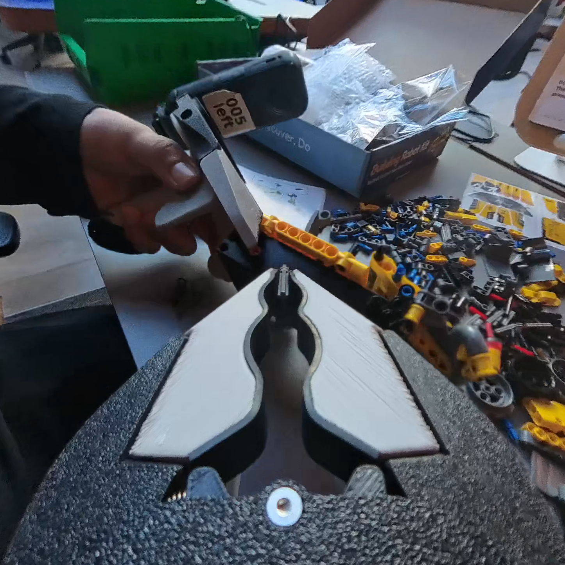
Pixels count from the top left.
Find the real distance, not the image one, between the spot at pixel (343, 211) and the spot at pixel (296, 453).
10.4 inches.

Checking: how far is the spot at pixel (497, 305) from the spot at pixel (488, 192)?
9.0 inches.

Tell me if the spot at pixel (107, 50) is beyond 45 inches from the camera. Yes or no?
No.

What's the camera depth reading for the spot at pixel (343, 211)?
14.4 inches.

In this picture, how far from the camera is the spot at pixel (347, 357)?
3.4 inches.

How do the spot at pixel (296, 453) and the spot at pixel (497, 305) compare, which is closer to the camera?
The spot at pixel (296, 453).

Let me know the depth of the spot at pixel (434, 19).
22.7 inches.

